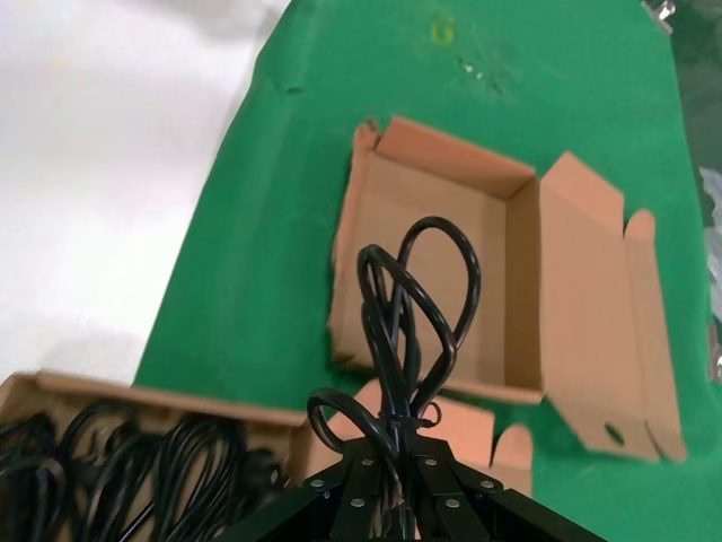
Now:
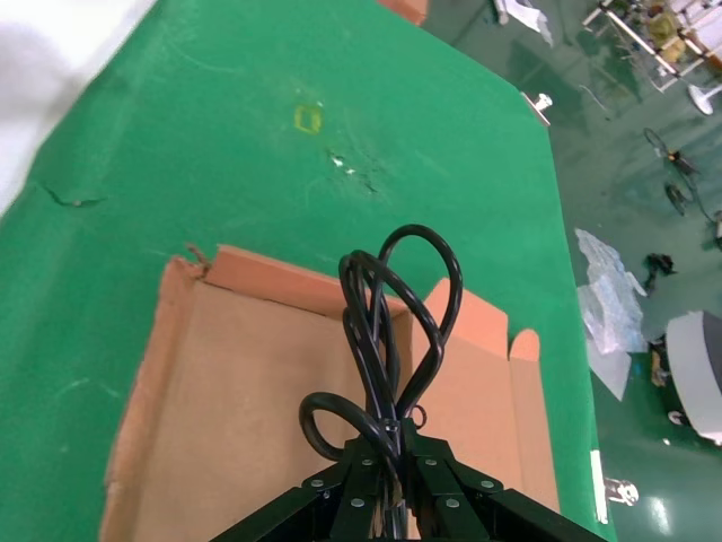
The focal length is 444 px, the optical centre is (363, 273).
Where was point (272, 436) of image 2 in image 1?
[430, 266]
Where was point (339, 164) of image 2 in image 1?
[469, 69]
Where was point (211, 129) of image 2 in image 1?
[369, 41]
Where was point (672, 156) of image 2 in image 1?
out of view
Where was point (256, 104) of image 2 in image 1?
[401, 21]
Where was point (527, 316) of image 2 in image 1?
[643, 204]
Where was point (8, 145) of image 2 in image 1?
[238, 55]
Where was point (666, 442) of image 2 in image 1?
out of view
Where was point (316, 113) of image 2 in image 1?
[448, 28]
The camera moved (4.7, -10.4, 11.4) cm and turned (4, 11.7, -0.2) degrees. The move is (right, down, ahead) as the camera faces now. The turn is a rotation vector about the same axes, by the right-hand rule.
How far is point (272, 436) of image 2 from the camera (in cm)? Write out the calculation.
In image 1: (430, 266)
Lens distortion: small
Corrected for the turn = (430, 266) rotated by (-4, -11.7, 0.2) degrees = (339, 297)
Parallax in y = 297 - 436 = -139 px
Pixels from centre = 297 - 273 = 24 px
Depth = (focal length · move down - pixels from centre · move ahead) / parallax = (444 · (-10.4) - 24 · 11.4) / (-139) = (-4617.6 - 273.6) / (-139) = -4891.2 / (-139) = 35.2 cm
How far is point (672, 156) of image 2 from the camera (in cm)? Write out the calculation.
In image 1: out of view, so can't triangulate
Estimated depth ≈ 326.4 cm
